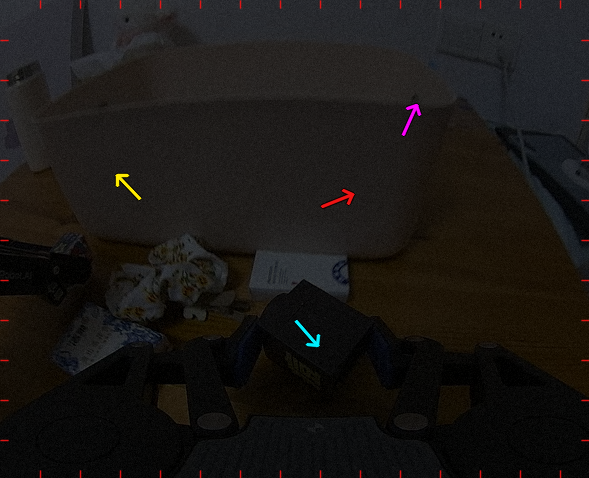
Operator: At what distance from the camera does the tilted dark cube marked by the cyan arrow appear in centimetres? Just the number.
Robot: 11.4
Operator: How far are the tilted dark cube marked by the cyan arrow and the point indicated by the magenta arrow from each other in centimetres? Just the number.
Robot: 11.5
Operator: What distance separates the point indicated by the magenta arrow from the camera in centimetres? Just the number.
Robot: 14.0
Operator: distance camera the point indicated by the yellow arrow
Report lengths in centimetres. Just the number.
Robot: 18.5
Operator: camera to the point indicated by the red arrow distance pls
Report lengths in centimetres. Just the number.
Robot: 18.0
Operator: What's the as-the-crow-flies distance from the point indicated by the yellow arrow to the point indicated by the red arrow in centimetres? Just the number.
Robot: 14.4
